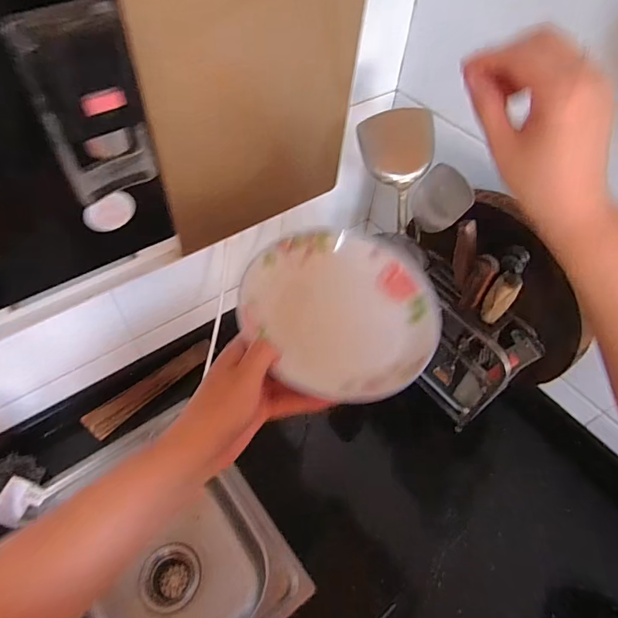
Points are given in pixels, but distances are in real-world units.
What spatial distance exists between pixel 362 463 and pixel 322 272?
34.55 inches

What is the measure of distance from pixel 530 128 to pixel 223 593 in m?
0.886

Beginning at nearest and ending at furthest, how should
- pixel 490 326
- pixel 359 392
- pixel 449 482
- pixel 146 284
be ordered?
pixel 359 392 < pixel 490 326 < pixel 146 284 < pixel 449 482

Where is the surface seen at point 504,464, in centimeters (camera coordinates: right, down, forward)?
(42.5, 33.8, 92.2)

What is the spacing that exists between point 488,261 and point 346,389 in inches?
13.52

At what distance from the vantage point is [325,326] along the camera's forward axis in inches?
15.57

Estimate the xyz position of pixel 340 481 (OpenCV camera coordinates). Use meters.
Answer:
(0.087, 0.478, 1.177)

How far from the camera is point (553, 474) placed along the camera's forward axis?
83.1 cm

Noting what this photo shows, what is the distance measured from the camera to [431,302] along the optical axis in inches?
15.60

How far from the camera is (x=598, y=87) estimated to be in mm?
250

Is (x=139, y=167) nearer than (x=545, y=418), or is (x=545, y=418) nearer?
(x=139, y=167)

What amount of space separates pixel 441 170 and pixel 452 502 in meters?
0.779

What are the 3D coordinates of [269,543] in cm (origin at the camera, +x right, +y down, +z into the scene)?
(-6.5, 38.5, 69.6)

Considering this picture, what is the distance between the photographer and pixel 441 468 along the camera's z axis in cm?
104.3

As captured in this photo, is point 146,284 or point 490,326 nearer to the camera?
point 490,326

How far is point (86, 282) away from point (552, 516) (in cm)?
92.3

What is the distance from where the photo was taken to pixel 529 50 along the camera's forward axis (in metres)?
0.267

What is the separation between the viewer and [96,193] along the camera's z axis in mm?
262

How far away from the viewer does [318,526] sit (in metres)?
1.166

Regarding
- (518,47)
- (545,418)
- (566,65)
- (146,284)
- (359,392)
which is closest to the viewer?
(566,65)

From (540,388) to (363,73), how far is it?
67.7 cm

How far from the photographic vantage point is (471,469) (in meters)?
0.989
